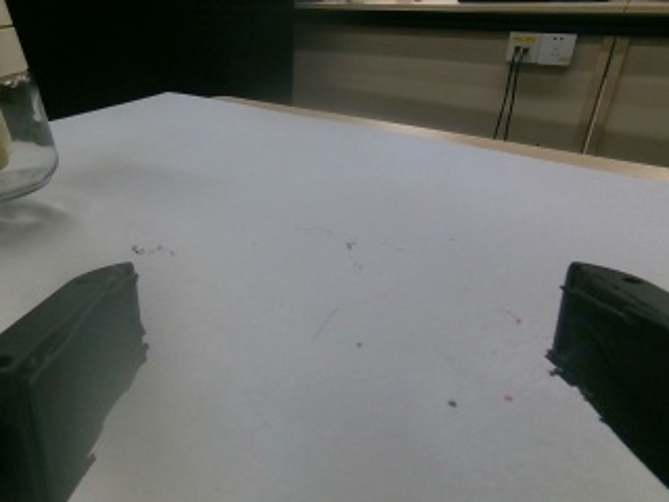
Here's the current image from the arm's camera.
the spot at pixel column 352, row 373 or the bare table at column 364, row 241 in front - the spot at pixel column 352, row 373
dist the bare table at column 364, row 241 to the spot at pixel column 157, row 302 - 12.6 cm
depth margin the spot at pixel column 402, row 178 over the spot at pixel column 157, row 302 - 14.1 cm
